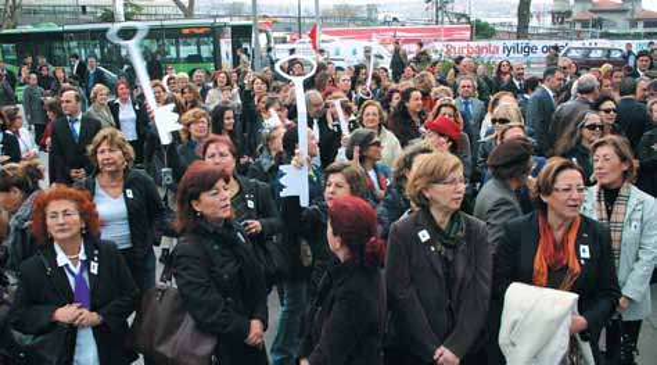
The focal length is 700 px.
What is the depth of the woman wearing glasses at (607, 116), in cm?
655.9
